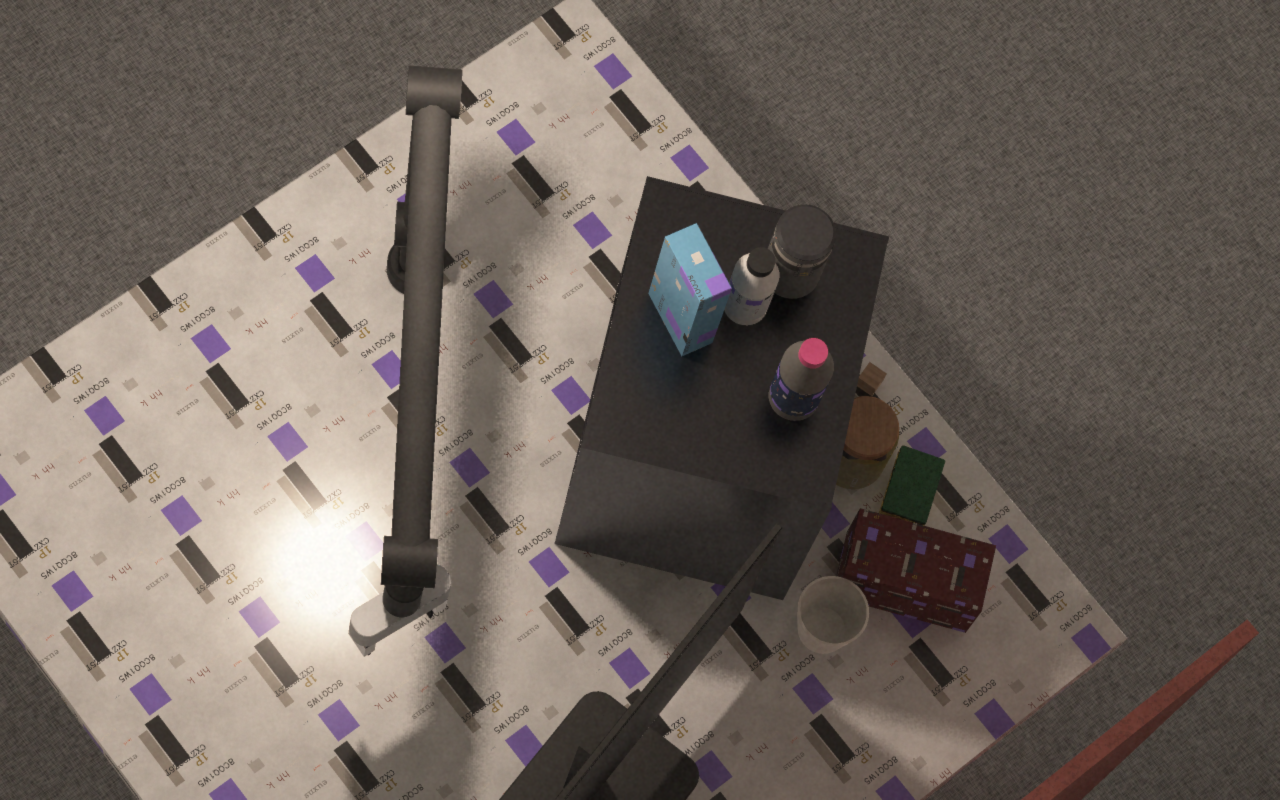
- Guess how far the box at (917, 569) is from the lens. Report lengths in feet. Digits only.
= 12.4
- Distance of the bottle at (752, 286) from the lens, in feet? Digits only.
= 11.4
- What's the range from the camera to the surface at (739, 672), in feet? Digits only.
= 12.5
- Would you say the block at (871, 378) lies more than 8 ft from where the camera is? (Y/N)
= Y
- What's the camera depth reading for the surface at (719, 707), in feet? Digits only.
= 12.5
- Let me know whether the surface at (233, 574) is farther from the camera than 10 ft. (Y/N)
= Y
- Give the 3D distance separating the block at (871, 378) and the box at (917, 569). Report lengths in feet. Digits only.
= 0.9
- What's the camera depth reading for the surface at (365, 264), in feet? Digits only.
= 12.9
